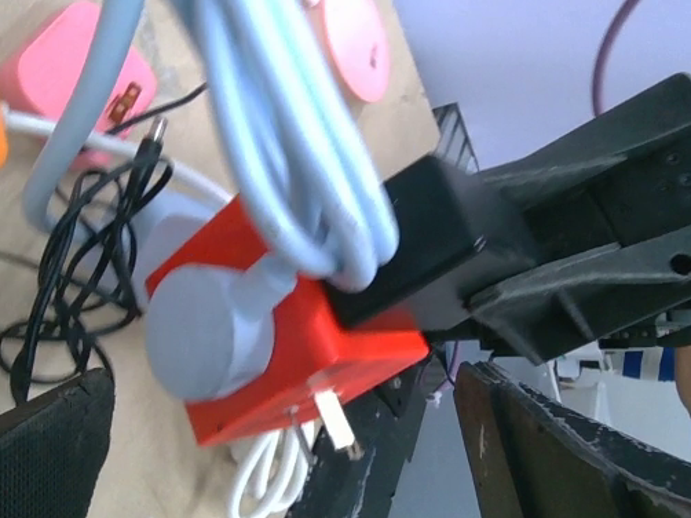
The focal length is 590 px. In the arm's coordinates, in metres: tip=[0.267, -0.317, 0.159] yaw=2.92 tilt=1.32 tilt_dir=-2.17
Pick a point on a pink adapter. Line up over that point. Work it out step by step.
Pink adapter: at (39, 73)
Going straight down, the gripper lands at: (287, 372)
Gap right in the image ≈ -0.014 m
Gap up in the image ≈ 0.126 m
Image right, in the arm's axes = (cos(yaw), sin(yaw)) = (cos(2.92), sin(2.92)) = (-0.976, 0.220)
Image up, in the arm's axes = (-sin(yaw), cos(yaw)) = (-0.220, -0.976)
Move = gap right * image right + gap up * image up = -0.014 * (-0.976, 0.220) + 0.126 * (-0.220, -0.976) = (-0.014, -0.126) m
Goal = tip + move = (0.267, -0.317) + (-0.014, -0.126) = (0.253, -0.443) m
Distance to move = sqrt((-0.014)^2 + (-0.126)^2) = 0.127 m
Lined up before moving (within 0.02 m)? 0.127 >= 0.02, so no
